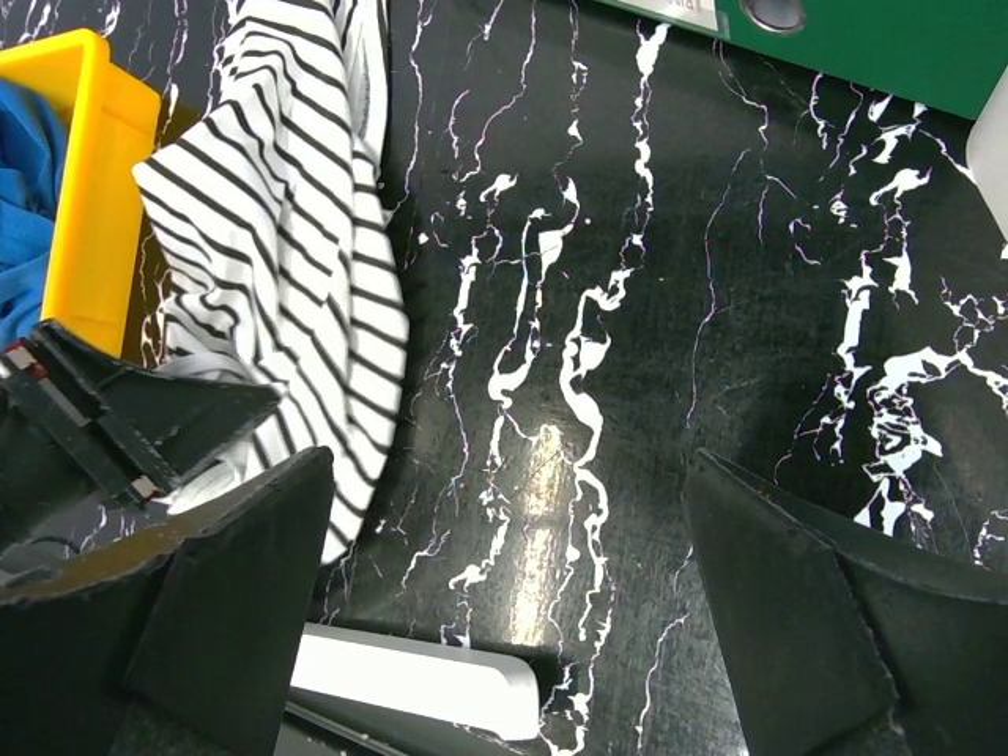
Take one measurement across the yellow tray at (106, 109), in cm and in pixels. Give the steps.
Actual size ≈ 20.8 cm
Opposite edges: (70, 33), (124, 334)
Size in pixels = √((124 - 70)² + (334 - 33)²) = 306 px
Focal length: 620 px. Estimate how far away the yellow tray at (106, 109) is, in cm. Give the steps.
Depth = focal length · actual size / size in pixels = 620 · 20.8 / 306 = 42.1 cm
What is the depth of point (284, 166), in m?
0.372
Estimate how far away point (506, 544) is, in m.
0.315
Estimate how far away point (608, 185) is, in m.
0.311
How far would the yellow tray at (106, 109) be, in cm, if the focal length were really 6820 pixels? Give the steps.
Depth = focal length · actual size / size in pixels = 6820 · 20.8 / 306 = 463.6 cm
